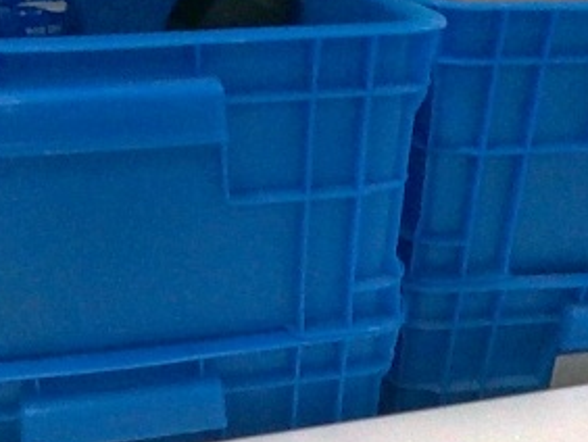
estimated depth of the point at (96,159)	0.370 m
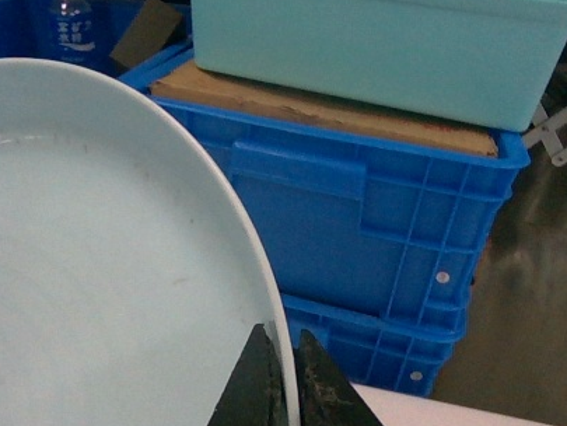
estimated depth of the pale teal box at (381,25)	0.461 m
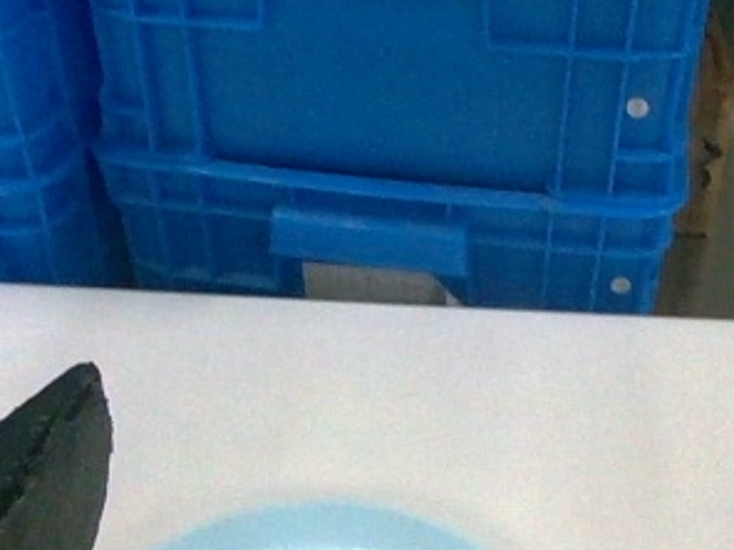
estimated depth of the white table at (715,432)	0.436 m
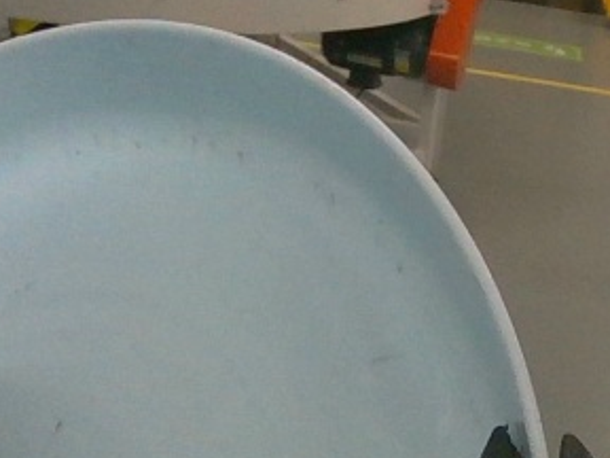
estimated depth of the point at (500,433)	0.088 m
